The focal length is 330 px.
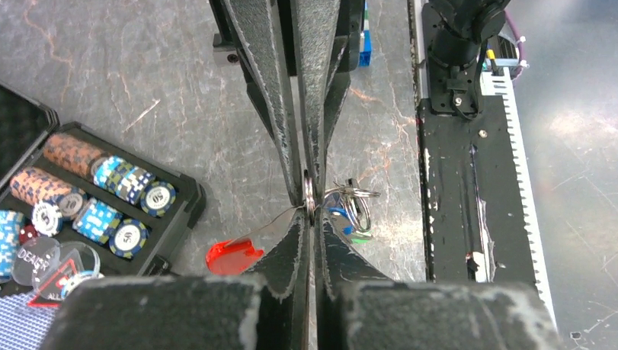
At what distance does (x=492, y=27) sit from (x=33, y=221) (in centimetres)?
55.3

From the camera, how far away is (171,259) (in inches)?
15.22

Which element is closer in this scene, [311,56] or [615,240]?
[311,56]

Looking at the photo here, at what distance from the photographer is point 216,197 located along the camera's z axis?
42.5 cm

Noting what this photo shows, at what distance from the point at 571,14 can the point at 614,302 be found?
0.419m

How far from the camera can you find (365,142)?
440mm

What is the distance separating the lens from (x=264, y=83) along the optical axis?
12.4 centimetres

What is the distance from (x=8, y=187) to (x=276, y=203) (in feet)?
1.025

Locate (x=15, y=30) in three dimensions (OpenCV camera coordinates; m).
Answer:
(-0.487, -0.239, 0.555)

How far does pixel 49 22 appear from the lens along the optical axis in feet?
1.827

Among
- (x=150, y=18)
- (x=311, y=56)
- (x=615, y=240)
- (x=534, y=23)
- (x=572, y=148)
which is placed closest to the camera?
(x=311, y=56)

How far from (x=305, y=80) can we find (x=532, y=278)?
0.380m

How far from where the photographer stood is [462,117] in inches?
17.07

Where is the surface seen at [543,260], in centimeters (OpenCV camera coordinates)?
(26.9, 9.8, 36.9)

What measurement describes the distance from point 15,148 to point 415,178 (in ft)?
1.627

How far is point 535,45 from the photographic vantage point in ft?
1.565

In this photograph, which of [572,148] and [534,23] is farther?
[534,23]

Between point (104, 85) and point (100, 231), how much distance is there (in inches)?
10.24

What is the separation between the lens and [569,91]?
444mm

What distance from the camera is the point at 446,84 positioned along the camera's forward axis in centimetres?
44.7

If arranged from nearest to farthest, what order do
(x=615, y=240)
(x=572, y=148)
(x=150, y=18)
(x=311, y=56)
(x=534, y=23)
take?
(x=311, y=56), (x=615, y=240), (x=572, y=148), (x=534, y=23), (x=150, y=18)

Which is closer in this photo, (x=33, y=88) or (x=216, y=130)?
(x=216, y=130)

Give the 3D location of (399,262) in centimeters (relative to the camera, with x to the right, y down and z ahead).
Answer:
(10.6, 10.2, 38.1)
